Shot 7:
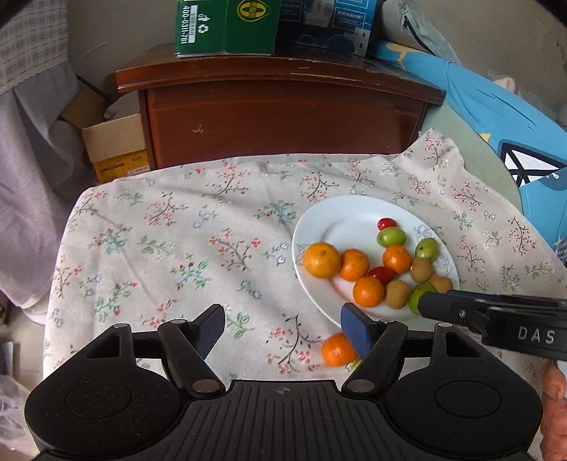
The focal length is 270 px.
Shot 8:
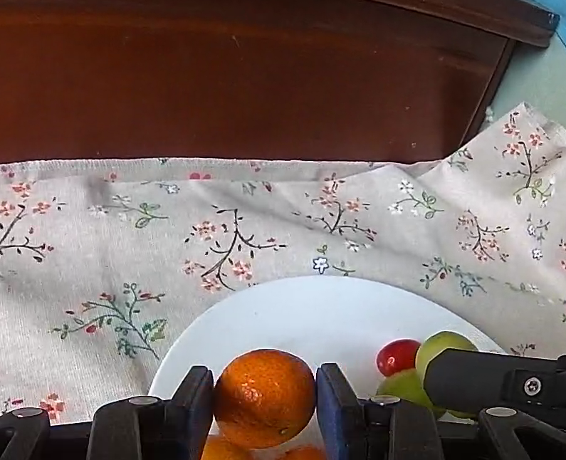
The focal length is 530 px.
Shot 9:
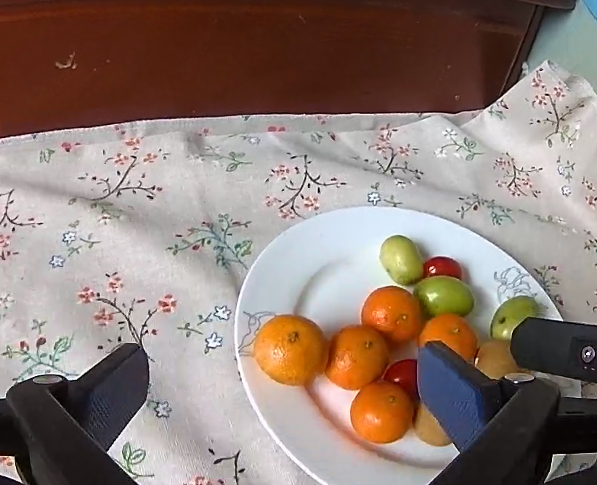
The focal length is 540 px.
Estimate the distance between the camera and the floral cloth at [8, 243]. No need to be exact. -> Around 29 centimeters
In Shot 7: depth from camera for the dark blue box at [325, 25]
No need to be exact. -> Around 40 centimeters
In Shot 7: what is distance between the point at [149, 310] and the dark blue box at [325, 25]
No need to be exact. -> Around 58 centimeters
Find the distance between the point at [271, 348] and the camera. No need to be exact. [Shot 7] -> Around 21 centimeters
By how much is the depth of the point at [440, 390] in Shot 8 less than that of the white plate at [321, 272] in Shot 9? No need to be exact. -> 17 centimeters
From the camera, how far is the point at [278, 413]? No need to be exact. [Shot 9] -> Around 24 centimeters
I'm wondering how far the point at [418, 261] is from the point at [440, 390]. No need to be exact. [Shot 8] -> Around 18 centimeters
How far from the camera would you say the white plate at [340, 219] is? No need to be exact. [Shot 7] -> Around 31 centimeters
